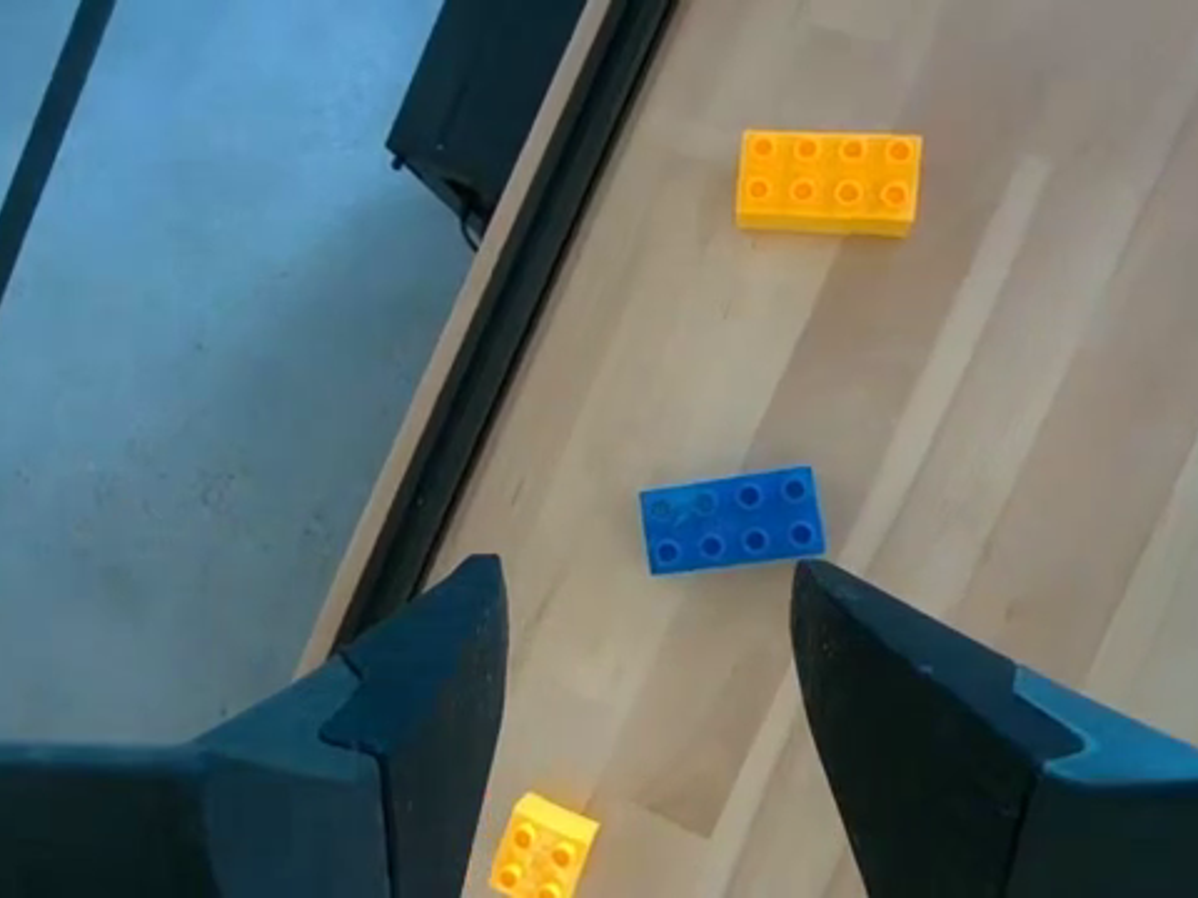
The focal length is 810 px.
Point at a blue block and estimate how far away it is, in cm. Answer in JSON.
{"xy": [735, 520], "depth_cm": 29.7}
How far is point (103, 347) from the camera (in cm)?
134.4
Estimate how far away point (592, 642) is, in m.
0.323
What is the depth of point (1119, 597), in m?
0.285
